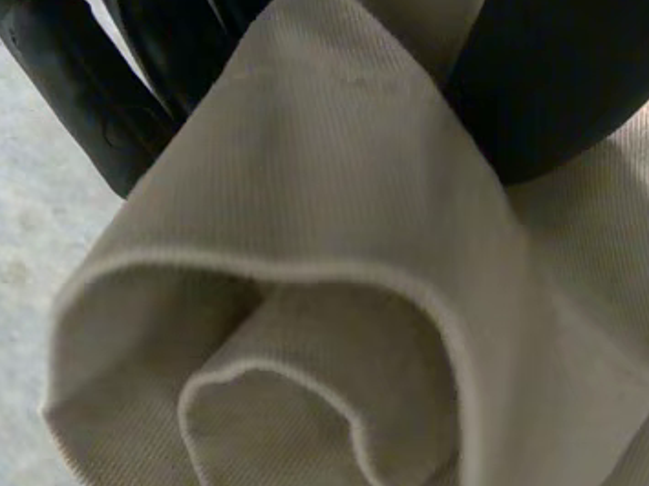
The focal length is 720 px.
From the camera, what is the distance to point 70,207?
56.6 centimetres

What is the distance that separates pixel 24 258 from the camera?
555 mm

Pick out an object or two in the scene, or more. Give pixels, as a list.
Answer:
- rolled tan cloth (337, 362)

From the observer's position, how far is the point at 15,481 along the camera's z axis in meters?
0.530

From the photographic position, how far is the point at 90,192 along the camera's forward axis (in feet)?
1.881

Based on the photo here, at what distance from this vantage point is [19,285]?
1.801ft

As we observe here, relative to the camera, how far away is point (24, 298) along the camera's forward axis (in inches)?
21.50
